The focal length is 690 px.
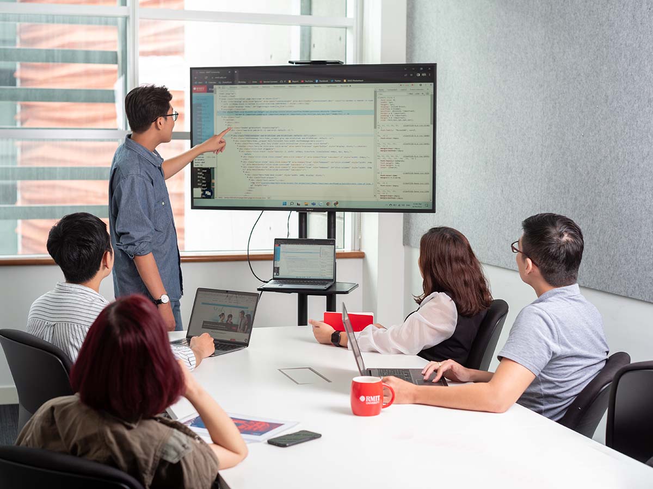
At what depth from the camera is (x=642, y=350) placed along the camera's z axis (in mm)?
2400

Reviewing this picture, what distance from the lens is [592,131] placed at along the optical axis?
2600 mm

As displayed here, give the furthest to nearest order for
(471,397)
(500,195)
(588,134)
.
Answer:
(500,195) → (588,134) → (471,397)

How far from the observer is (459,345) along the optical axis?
236 centimetres

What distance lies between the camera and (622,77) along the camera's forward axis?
2432 millimetres

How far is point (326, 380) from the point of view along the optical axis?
2.01 meters

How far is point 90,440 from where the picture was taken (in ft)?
3.84

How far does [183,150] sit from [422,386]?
9.03ft

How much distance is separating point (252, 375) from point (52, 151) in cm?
249

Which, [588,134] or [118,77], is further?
[118,77]

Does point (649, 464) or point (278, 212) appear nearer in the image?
point (649, 464)

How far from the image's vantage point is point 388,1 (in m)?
4.14

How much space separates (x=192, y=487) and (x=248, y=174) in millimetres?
2409

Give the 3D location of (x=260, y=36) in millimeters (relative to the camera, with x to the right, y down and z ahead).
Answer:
(-402, -1266, 4219)

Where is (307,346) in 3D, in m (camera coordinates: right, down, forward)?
(-0.07, 0.36, 2.44)

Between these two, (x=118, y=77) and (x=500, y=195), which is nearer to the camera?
(x=500, y=195)

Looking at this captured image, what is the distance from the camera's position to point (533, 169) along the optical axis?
118 inches

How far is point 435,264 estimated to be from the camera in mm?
2350

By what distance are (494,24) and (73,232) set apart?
221cm

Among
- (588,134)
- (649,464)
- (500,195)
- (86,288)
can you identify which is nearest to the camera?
(649,464)

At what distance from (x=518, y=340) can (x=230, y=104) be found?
218cm

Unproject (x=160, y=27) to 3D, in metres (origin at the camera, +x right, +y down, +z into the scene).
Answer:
(-0.97, -1.27, 4.05)

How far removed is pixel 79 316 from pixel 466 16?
2531 mm
